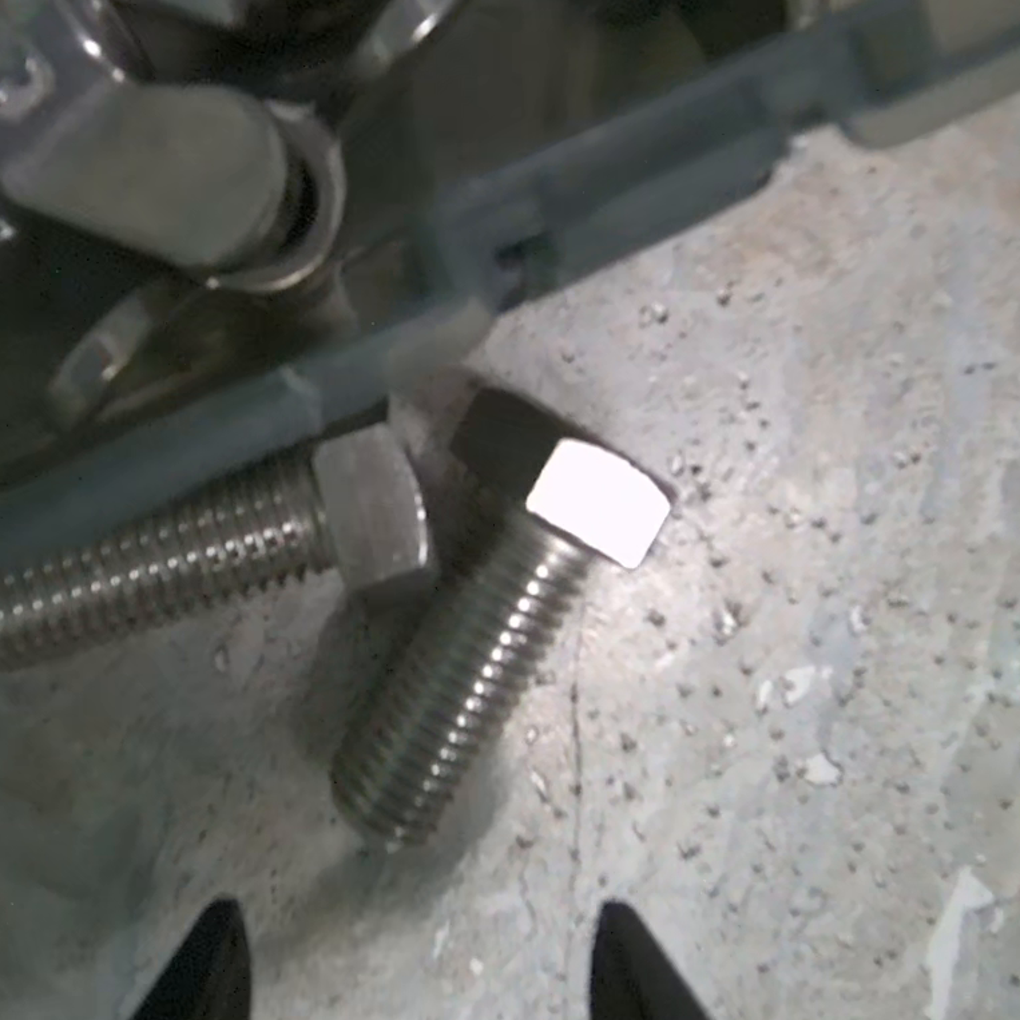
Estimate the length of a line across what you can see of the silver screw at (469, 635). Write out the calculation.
True size ≈ 4.8 cm
Edges: (359, 829), (584, 435)
Size in pixels = √((584 - 359)² + (829 - 435)²) = 454 px
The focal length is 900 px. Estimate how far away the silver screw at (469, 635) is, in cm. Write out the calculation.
Depth = focal length × true size / size in pixels = 900 × 4.8 / 454 = 9.5 cm
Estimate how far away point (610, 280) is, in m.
0.11
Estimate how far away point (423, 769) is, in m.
0.10
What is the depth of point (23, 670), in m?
0.10
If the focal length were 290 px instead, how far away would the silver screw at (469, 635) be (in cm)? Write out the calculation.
Depth = focal length × true size / size in pixels = 290 × 4.8 / 454 = 3.1 cm
